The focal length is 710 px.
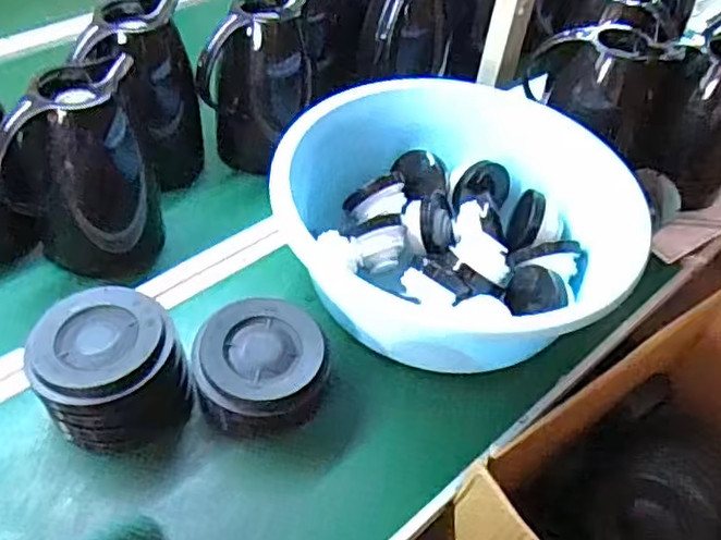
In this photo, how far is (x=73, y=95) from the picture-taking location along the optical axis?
67.3cm

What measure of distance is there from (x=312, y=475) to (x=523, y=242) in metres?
0.351

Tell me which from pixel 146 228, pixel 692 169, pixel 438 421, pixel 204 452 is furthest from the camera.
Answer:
pixel 692 169

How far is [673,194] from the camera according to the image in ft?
2.917

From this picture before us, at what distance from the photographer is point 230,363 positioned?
632mm

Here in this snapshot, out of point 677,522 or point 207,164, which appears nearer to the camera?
point 677,522

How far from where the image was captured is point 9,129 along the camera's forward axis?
64.2cm

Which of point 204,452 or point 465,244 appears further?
point 465,244

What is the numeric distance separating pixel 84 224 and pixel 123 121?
0.123 meters

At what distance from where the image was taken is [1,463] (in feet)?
1.978

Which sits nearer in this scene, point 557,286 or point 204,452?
point 204,452

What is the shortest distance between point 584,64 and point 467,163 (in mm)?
179

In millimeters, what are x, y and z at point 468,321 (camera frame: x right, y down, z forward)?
(107, 51, 701)

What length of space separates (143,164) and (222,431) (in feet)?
0.938

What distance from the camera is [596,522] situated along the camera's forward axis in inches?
28.85

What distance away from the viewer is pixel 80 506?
0.589 metres

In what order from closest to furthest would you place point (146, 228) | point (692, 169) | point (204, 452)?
1. point (204, 452)
2. point (146, 228)
3. point (692, 169)

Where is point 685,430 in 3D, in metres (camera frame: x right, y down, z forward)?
(0.394, 0.195, 0.864)

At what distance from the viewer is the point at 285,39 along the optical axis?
2.762ft

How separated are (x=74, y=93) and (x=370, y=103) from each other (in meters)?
0.324

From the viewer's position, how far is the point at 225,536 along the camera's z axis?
579mm

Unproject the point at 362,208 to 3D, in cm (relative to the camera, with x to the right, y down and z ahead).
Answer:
(0.2, -7.1, 82.0)

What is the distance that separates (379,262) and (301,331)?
155mm
